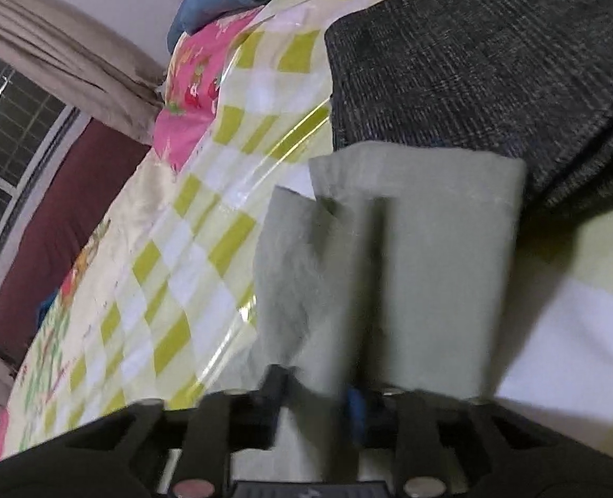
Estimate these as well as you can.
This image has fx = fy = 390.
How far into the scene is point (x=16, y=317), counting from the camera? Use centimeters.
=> 185.6 cm
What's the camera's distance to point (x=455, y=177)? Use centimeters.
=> 12.5 cm
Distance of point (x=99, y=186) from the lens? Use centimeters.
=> 190.1 cm
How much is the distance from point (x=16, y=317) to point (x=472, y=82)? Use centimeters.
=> 252.4 cm
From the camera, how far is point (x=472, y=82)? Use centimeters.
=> 16.2 cm
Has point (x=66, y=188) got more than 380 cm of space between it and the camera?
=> No
